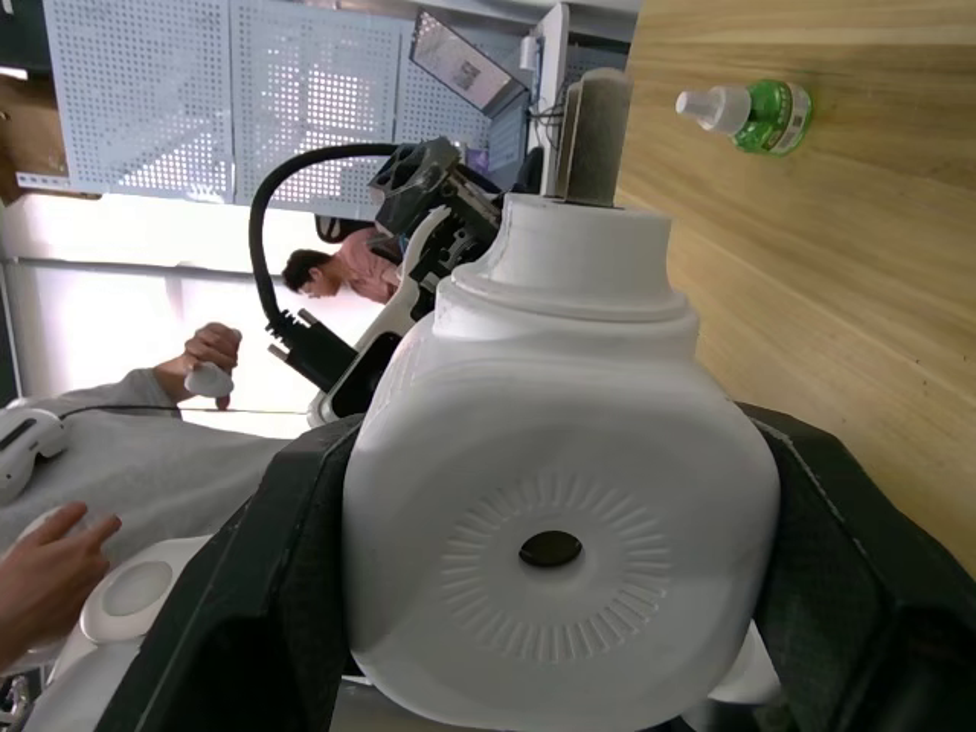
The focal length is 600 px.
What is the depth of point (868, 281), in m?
0.330
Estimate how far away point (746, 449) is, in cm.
7.1
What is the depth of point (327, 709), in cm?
7.2
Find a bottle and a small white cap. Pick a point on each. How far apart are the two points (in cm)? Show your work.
Bottle: at (764, 115), depth ≈ 37.5 cm
Small white cap: at (720, 110), depth ≈ 36.9 cm
Gap across the image ≈ 3.1 cm
Depth gap = 37.5 − 36.9 = 0.6 cm
Straight-line distance = √(gap across the image² + depth gap²) = √(3.1² + 0.6²) = 3.2 cm
